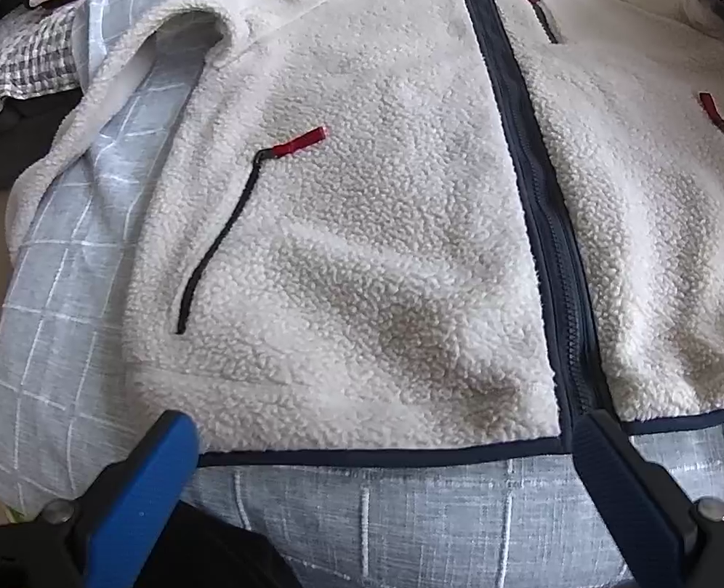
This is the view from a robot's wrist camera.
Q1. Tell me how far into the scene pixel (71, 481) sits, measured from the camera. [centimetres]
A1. The camera is 24.3 cm from pixel (71, 481).

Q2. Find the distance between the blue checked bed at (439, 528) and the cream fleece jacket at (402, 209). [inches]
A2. Looks like 7.1 in.

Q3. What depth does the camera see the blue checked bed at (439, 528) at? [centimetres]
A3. 20.0 cm from the camera.

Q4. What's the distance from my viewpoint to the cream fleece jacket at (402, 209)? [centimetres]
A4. Approximately 26.4 cm.

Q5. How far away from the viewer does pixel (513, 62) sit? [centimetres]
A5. Maybe 32.4 cm.

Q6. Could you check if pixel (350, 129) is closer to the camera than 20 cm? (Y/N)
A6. N.

